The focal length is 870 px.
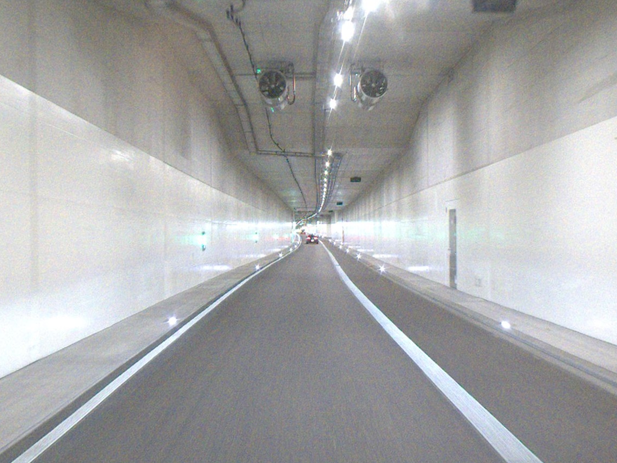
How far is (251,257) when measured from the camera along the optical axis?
47.6 m

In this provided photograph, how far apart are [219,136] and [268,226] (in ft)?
96.1

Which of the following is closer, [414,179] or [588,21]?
[588,21]

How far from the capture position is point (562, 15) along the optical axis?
46.8ft

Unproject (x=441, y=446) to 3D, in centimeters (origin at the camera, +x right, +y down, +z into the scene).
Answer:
(98, 150, 639)

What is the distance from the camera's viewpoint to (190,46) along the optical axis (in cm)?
2132

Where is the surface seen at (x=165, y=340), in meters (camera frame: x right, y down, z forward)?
(-2.13, 1.55, 13.04)

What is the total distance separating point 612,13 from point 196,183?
1582cm

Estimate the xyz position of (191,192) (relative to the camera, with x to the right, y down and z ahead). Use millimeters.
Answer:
(-3308, -1062, 24796)

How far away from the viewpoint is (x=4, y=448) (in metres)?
6.39

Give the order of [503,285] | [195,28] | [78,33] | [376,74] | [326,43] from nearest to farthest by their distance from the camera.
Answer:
[78,33] < [195,28] < [503,285] < [326,43] < [376,74]

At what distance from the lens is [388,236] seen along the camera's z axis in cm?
4657

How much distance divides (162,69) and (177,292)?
16.8ft

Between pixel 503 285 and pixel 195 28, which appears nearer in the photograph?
pixel 195 28

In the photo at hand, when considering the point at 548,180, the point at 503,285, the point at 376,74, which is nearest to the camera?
the point at 548,180

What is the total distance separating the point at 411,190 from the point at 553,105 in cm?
2040

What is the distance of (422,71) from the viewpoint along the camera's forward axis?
83.9ft

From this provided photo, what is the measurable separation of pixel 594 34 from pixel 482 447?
819 cm

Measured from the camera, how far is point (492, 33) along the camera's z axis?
63.9ft

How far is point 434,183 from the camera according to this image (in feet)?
94.5

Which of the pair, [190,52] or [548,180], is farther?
[190,52]

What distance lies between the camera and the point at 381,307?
18351 millimetres

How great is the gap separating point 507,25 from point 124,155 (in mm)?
8366
